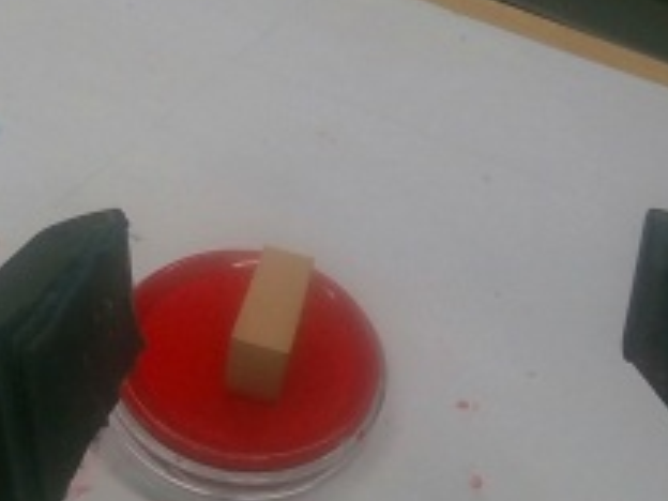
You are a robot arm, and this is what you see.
The distance from the camera to the red dish at <178, 409> is eighteen centimetres.
The red dish at <178, 409> and the block at <271, 322> are three centimetres apart.
Between the block at <271, 322> and the point at <191, 114>, the object deeper in the scene is the point at <191, 114>.
Going straight from the point at <374, 370> to the point at <197, 123> covers fifteen centimetres.
Along the camera's viewing axis, the point at <245, 380> is eighteen centimetres out.
From where the picture was taken, the point at <197, 123> is about thirty centimetres away.
In camera coordinates, the point at <374, 370> has a depth of twenty centimetres.
